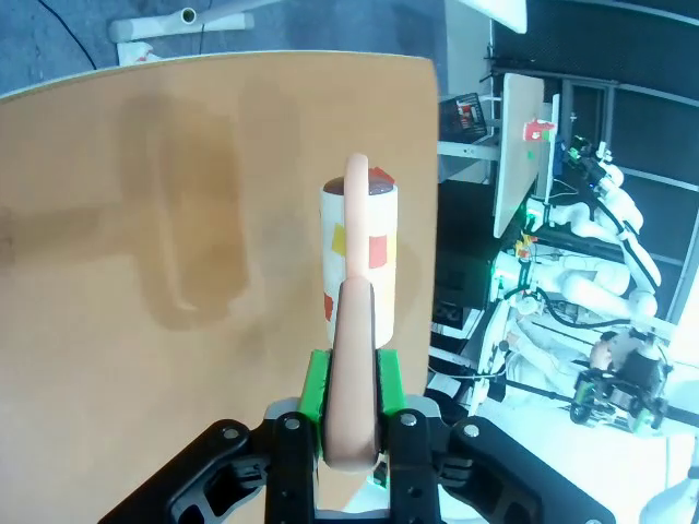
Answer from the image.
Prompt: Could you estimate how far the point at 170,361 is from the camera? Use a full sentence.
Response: The range from the camera to the point at 170,361 is 227 mm.

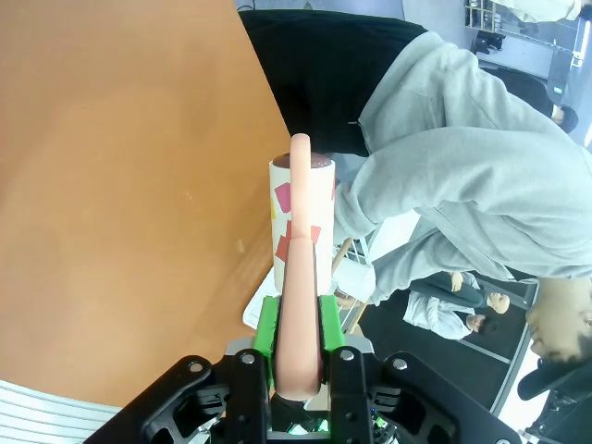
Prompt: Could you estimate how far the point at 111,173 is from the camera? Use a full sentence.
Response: The range from the camera to the point at 111,173 is 355 mm.

